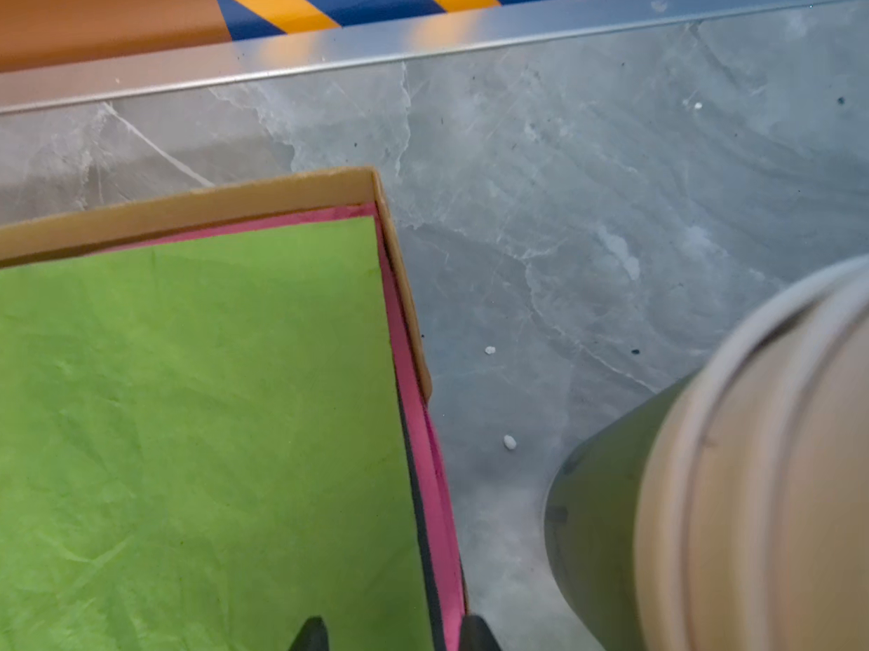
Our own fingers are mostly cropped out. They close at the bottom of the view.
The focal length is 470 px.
In gripper coordinates, the offset from the fingertips to the green napkin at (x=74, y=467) is 9.1 cm to the left, 0.7 cm up and 4.5 cm forward.
